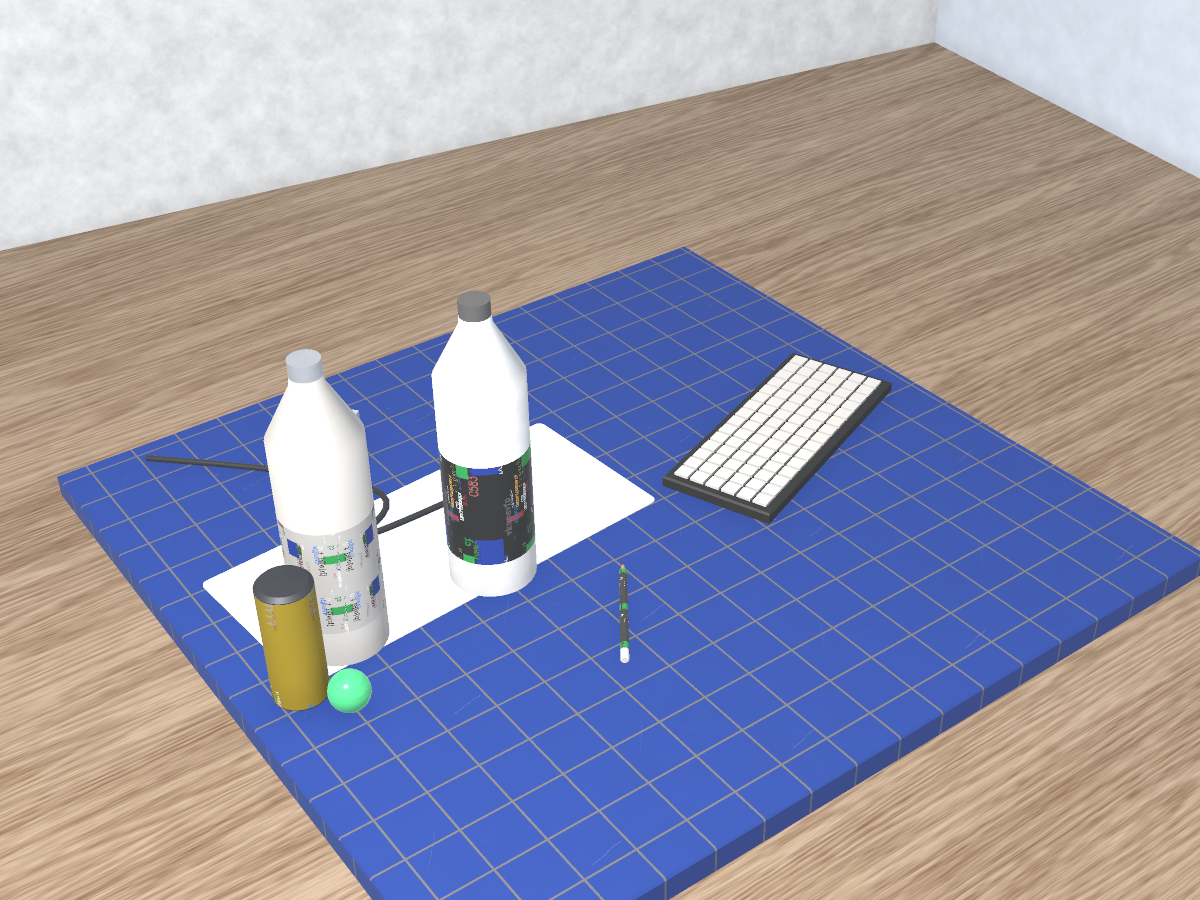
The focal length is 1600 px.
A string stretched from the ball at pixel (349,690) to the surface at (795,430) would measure 0.61 m.
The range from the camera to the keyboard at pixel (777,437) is 1.77 m.
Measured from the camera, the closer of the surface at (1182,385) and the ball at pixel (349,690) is the ball at pixel (349,690).
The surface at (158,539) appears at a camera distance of 1.67 m.
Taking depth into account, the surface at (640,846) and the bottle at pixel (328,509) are 0.39 m apart.
